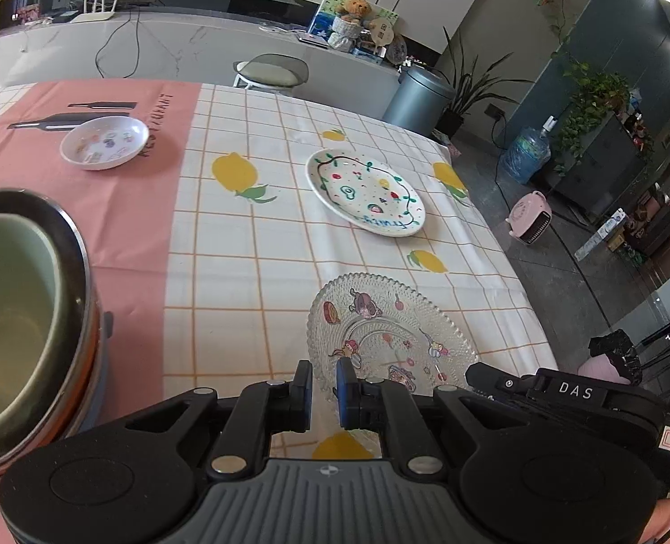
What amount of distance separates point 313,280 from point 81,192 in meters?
0.220

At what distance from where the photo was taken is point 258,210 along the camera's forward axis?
0.290 metres

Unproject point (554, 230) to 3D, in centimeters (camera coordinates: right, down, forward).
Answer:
(143.2, -28.4, 184.5)

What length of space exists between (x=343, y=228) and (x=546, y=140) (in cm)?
231.7

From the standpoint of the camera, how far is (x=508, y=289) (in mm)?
371

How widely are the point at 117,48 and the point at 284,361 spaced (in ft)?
4.934

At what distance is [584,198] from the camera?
91.63 inches

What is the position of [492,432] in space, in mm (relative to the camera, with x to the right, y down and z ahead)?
(37, 37, 66)

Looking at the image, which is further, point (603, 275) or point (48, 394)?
point (603, 275)

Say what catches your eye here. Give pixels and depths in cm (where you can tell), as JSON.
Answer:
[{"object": "clear glass plate", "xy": [389, 331]}, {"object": "small white dish", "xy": [105, 143], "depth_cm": 26.4}, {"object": "desk", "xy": [237, 275], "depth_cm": 23.8}, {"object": "white fruit-painted plate", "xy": [365, 192], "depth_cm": 36.0}]

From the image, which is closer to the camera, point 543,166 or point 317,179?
point 317,179

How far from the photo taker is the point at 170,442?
6.1 centimetres

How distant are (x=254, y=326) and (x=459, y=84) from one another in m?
1.816

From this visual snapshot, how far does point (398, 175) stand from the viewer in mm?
407

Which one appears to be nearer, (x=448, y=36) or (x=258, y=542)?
(x=258, y=542)

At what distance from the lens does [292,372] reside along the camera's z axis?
0.682 feet

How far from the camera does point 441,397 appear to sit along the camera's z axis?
0.090m

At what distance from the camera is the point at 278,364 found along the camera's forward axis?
0.208 meters
